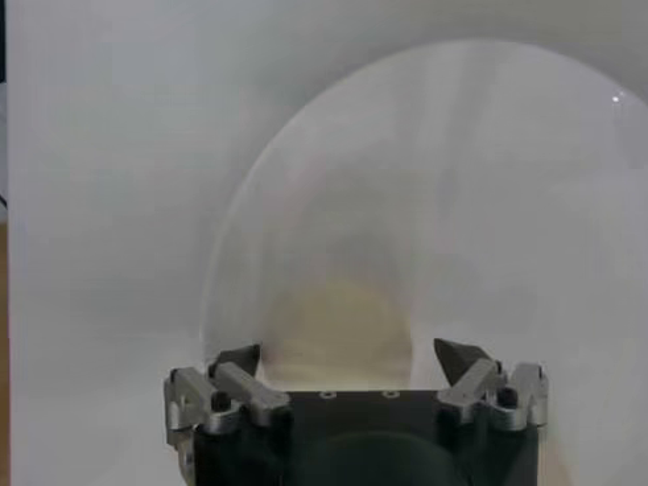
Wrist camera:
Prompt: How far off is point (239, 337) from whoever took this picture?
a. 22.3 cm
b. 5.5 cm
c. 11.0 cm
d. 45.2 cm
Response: a. 22.3 cm

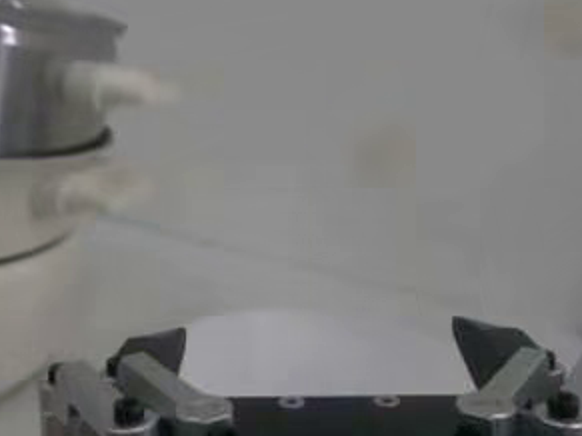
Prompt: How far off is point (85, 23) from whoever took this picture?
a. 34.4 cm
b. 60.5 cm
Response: a. 34.4 cm

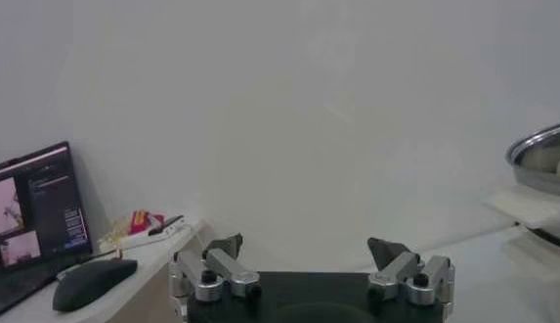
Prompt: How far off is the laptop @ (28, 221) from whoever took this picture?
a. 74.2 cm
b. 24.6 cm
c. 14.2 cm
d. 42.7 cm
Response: a. 74.2 cm

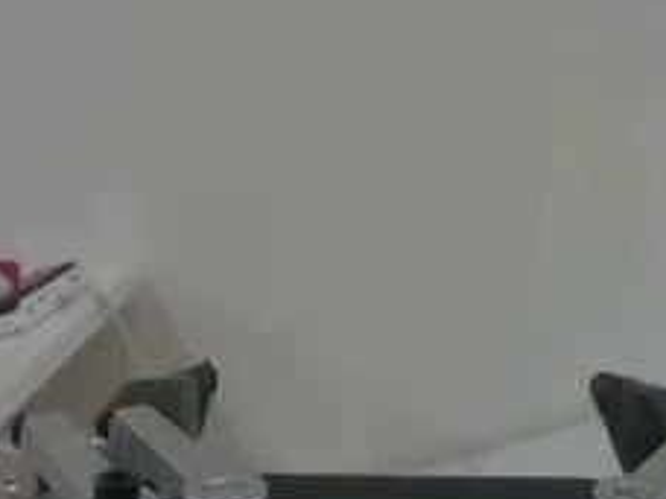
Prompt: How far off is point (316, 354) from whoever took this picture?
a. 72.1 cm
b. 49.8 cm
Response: a. 72.1 cm

